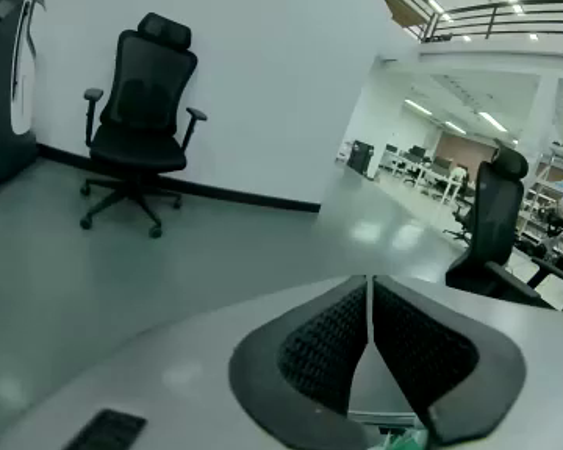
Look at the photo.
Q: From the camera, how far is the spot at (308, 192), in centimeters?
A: roughly 216.0 cm
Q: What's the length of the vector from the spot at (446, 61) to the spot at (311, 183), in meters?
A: roughly 2.661 m
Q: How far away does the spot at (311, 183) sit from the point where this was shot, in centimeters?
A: roughly 210.5 cm
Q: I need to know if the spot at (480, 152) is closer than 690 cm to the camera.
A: yep
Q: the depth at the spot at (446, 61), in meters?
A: roughly 2.162 m
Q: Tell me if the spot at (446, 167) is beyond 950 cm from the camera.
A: nope
